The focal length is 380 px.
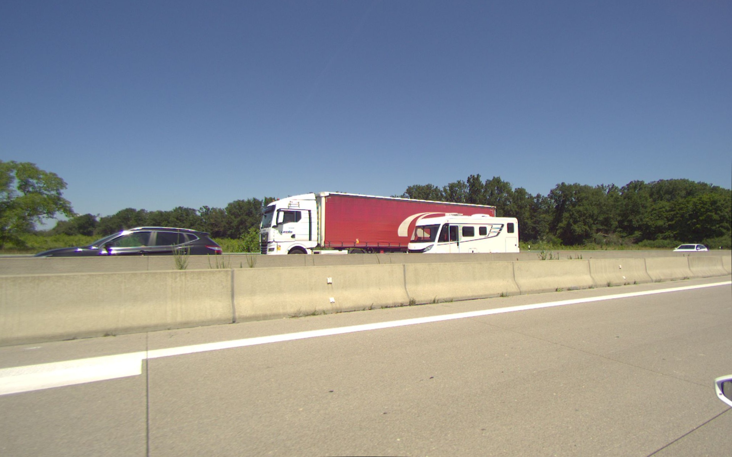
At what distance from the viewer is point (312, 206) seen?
2037cm

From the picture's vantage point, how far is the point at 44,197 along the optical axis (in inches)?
1775

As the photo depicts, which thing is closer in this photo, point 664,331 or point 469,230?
point 664,331

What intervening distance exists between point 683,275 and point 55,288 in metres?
18.7

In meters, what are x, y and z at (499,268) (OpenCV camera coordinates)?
(3.33, 0.92, 9.57)

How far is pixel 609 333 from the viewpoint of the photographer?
5.66m

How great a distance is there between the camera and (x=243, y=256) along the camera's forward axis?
8525mm

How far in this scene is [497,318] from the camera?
21.3ft

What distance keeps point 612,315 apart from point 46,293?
9.05 meters

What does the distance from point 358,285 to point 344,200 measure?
47.9ft

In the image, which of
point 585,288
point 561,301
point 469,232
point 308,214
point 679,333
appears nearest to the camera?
point 679,333

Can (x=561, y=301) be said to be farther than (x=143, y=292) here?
Yes

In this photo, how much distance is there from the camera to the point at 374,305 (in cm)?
729

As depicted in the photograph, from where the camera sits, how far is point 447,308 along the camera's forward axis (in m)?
7.22

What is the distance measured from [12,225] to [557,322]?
2200 inches

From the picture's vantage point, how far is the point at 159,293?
222 inches

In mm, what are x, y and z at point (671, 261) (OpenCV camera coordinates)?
(11818, 1133, 14655)

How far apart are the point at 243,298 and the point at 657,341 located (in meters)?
6.25

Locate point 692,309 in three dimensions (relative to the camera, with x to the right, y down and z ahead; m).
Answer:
(6.65, 1.54, 7.70)

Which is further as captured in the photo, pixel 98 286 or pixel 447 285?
pixel 447 285

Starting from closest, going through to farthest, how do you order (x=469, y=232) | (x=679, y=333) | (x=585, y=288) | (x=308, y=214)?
(x=679, y=333), (x=585, y=288), (x=308, y=214), (x=469, y=232)

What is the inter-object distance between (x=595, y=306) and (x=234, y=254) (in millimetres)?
7784

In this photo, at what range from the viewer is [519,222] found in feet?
75.8
